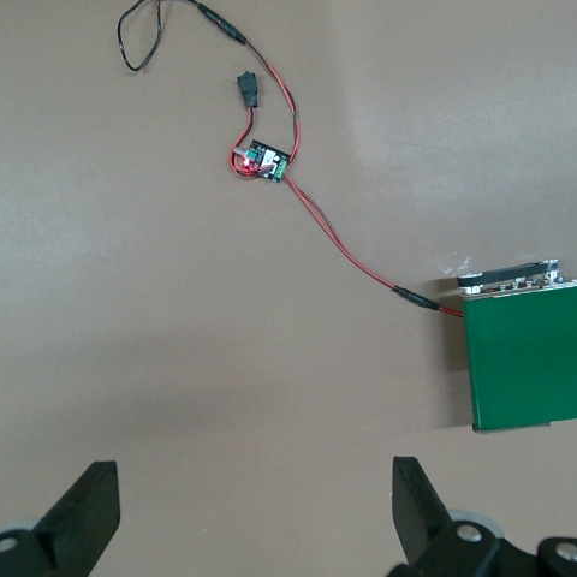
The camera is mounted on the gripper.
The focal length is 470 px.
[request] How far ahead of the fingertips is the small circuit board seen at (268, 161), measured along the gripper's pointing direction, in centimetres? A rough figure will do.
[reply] Approx. 40 centimetres.
